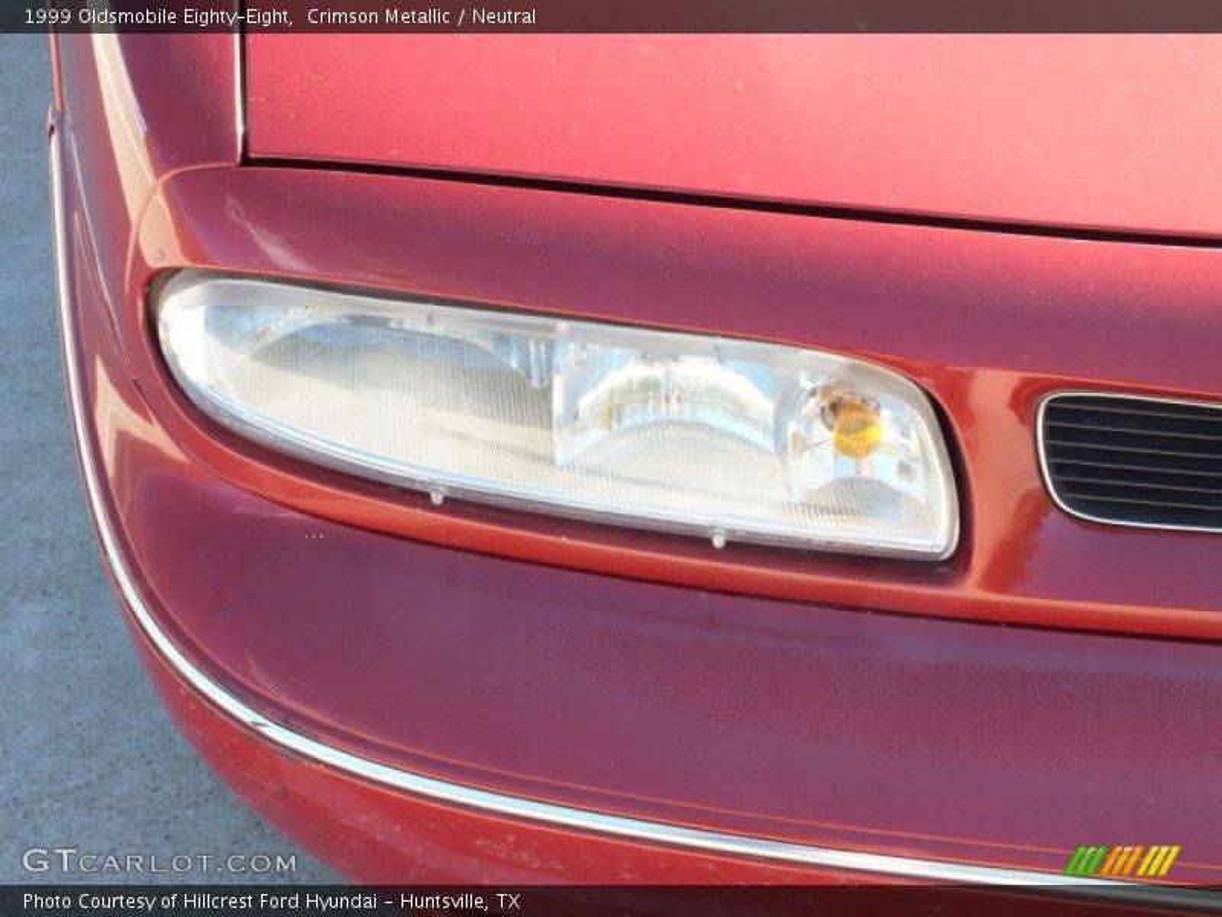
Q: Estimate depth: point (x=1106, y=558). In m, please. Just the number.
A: 1.30
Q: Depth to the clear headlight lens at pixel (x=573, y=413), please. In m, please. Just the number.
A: 1.32
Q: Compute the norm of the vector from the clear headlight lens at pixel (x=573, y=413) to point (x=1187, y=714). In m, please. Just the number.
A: 0.40
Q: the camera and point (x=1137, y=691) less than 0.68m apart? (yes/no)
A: no
